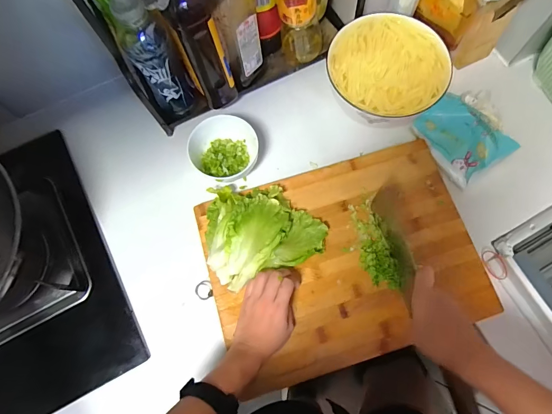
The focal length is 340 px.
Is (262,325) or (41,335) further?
(41,335)

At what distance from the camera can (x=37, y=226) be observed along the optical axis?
1.806ft

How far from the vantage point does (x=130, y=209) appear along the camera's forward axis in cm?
65.4

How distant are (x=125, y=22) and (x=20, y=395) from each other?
0.54 meters

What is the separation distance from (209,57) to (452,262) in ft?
1.61

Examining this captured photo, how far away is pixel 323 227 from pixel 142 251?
343 millimetres

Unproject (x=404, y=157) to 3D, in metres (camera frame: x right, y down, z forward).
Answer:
(0.224, -0.086, 0.583)

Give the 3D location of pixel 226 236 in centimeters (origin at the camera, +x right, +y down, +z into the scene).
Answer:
(-7.3, 4.4, 51.5)

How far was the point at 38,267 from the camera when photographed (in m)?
0.56

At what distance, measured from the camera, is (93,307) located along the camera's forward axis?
22.05 inches

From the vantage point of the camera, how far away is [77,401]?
51.5cm

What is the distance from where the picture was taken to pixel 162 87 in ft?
1.81

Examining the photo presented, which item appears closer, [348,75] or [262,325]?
[262,325]

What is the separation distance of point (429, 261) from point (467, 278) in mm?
60

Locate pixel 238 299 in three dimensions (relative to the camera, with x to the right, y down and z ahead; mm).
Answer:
(-56, 142, 530)

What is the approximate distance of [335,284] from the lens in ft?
1.73

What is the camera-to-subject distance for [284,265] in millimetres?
522

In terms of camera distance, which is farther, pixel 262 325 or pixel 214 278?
pixel 214 278

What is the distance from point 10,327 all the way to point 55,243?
0.14 metres

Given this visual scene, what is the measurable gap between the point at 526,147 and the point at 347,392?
3.144ft

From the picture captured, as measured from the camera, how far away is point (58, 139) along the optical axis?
25.38 inches
